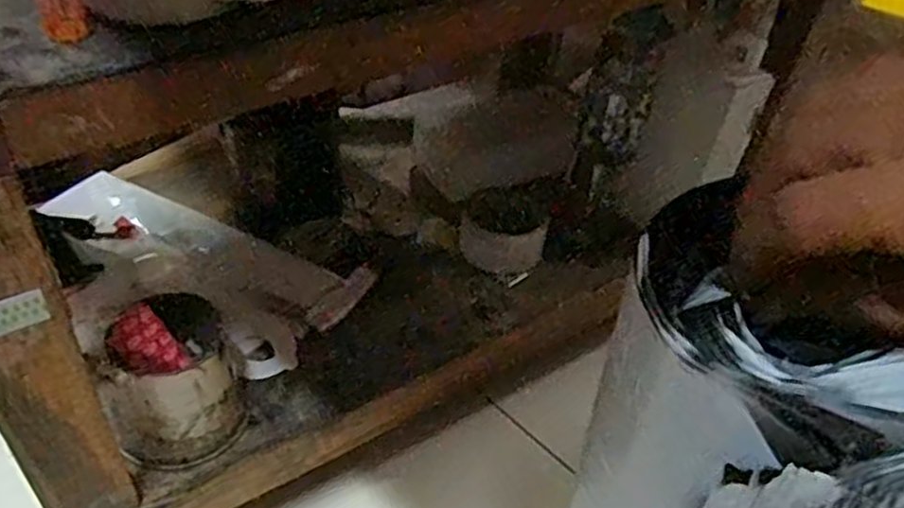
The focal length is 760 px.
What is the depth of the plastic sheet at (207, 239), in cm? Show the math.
Endpoints: (53, 197), (313, 307)
Actual size ~ 27.5 cm
Size in the image = sqrt((313 - 53)**2 + (307 - 197)**2) = 282 px
Depth = focal length * actual size / size in the image = 760 * 27.5 / 282 = 74.1 cm
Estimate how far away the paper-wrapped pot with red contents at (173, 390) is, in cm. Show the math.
Endpoints: (142, 301), (197, 463)
Actual size ~ 12.5 cm
Size in the image = sqrt((197 - 142)**2 + (463 - 301)**2) = 171 px
Depth = focal length * actual size / size in the image = 760 * 12.5 / 171 = 55.6 cm
